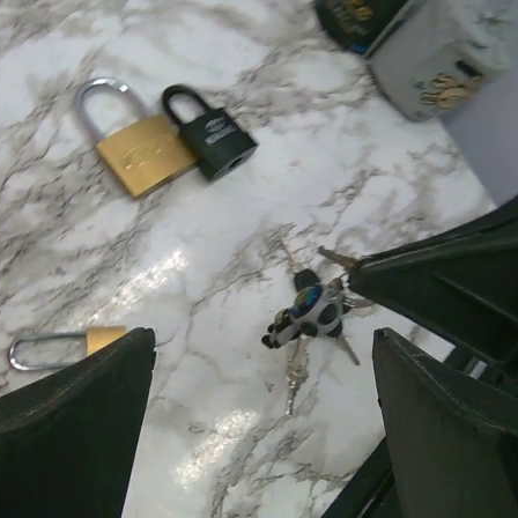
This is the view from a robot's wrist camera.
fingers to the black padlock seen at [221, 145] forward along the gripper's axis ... 25.6 cm
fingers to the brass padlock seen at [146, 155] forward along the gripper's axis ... 22.9 cm
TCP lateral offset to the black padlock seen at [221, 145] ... 4.5 cm to the left
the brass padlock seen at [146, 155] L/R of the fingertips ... Left
